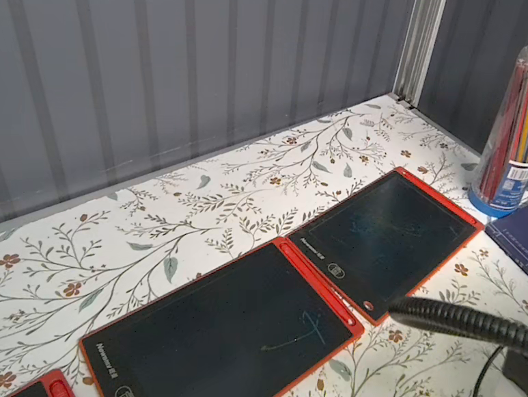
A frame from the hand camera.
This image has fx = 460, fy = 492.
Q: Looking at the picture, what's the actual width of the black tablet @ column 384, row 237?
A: 13.7 centimeters
